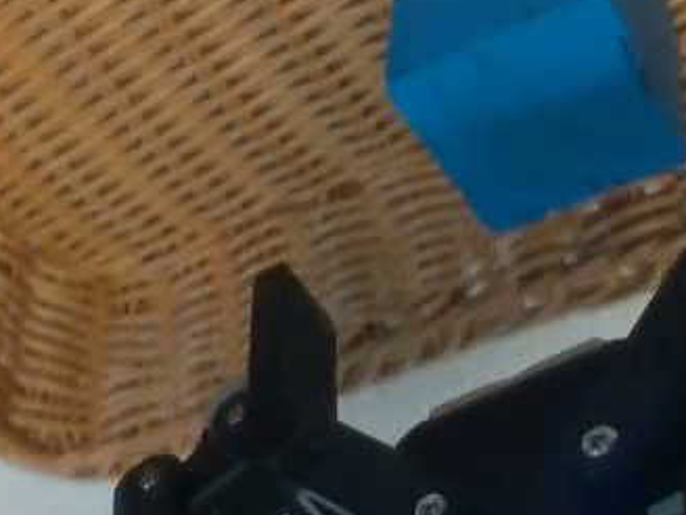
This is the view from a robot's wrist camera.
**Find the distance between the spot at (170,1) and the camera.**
~12.6in

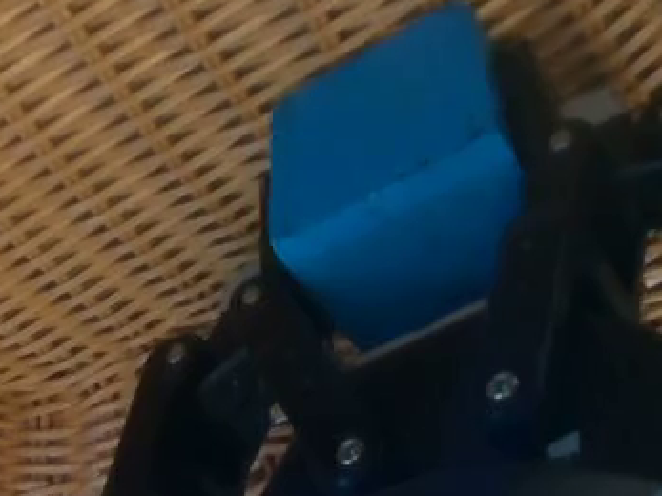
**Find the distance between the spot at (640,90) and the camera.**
~10.5in

